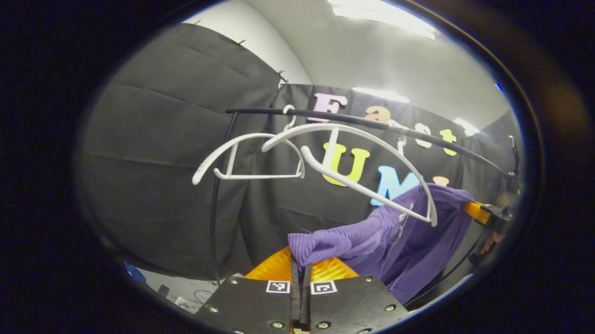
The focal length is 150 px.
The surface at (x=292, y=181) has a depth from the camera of 100.8 cm.
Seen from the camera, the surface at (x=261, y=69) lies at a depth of 101.8 cm.
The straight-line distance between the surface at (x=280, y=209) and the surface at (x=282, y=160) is 39.3 cm.
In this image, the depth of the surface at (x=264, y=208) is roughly 102.2 cm.
